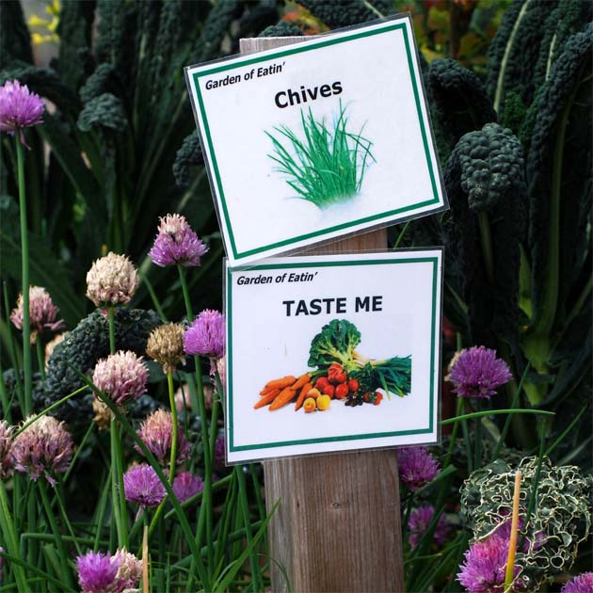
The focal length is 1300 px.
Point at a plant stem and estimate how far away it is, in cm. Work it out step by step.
Position in the image: (25, 280)
Opposite edges: (20, 130), (28, 412)
Size in the image = √((28 - 20)² + (412 - 130)²) = 282 px
Physical size ≈ 20.3 cm
Depth = focal length · physical size / size in the image = 1300 · 20.3 / 282 = 93.6 cm
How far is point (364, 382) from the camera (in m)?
0.855
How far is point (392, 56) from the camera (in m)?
0.841
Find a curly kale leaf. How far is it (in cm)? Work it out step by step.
Position in the image: (489, 223)
Opposite edges: (486, 125), (491, 345)
Size in the image = √((491 - 486)² + (345 - 125)²) = 220 px
Physical size ≈ 16.4 cm
Depth = focal length · physical size / size in the image = 1300 · 16.4 / 220 = 96.9 cm
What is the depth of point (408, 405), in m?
0.866
